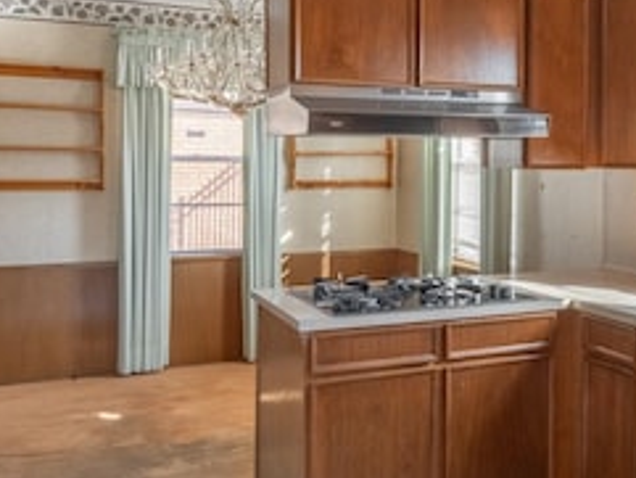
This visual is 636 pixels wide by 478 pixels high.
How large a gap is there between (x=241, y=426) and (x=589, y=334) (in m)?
2.37

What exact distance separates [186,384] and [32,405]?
88 centimetres

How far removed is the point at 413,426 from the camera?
9.67ft

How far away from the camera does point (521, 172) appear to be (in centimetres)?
436

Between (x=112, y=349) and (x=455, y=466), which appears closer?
(x=455, y=466)

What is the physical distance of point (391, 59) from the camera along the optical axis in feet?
10.1

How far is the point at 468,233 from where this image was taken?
17.3 feet

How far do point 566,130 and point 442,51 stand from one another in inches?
26.2

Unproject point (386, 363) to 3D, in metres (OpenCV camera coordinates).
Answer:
(0.24, 0.41, 2.88)

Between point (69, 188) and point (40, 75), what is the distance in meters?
0.76

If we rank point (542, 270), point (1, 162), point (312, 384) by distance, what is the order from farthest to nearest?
point (1, 162)
point (542, 270)
point (312, 384)

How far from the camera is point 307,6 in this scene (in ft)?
9.68

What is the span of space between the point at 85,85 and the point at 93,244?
41.7 inches

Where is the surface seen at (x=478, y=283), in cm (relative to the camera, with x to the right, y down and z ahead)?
(66, 18, 334)

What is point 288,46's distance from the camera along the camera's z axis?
9.79 feet

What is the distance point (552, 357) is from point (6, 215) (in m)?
3.98

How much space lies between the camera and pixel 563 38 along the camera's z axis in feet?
11.0

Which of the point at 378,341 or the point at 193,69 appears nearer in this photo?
the point at 378,341

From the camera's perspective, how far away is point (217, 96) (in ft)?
15.1

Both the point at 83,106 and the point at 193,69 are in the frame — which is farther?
the point at 83,106

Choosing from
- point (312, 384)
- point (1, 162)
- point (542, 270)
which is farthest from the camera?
point (1, 162)

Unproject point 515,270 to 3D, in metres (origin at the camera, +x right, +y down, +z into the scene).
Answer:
(1.06, 0.17, 4.39)

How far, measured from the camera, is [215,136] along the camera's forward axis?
20.5 ft
